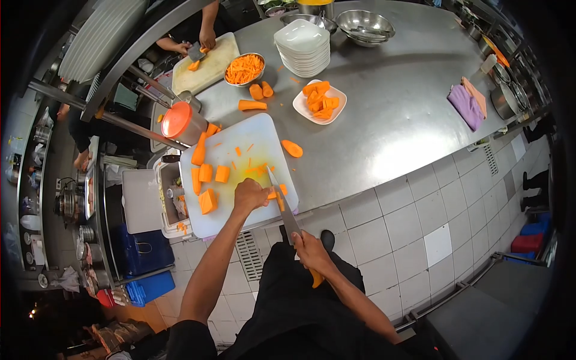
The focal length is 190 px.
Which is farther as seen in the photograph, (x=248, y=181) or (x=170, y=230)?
(x=170, y=230)

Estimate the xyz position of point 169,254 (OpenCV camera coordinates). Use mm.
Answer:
(-1192, 712, 1590)

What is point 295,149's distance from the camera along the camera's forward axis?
1.868 ft

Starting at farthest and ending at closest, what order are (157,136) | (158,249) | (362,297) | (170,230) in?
1. (158,249)
2. (170,230)
3. (157,136)
4. (362,297)

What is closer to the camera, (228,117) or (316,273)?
(316,273)

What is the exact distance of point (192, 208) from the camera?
59.7 centimetres

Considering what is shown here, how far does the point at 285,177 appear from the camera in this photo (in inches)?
21.51

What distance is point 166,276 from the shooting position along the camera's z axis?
1.516 metres

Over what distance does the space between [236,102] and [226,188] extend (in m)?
0.332

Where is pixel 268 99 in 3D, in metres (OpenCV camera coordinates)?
(-0.053, -0.335, 0.652)

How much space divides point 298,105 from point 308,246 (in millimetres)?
432

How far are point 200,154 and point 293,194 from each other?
0.348 meters

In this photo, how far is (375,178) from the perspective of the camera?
52.1cm

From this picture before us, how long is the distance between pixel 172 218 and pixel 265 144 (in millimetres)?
798

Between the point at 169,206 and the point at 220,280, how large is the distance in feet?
2.815

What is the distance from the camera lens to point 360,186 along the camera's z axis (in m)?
0.529

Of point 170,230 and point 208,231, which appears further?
point 170,230

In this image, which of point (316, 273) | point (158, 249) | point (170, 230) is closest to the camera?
point (316, 273)

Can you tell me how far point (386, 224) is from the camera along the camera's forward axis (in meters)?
1.231

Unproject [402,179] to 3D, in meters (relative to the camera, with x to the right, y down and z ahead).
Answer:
(0.916, -0.053, 1.202)

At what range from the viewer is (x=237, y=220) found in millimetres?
392

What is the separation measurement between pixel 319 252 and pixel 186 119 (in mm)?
570

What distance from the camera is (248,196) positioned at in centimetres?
42.5
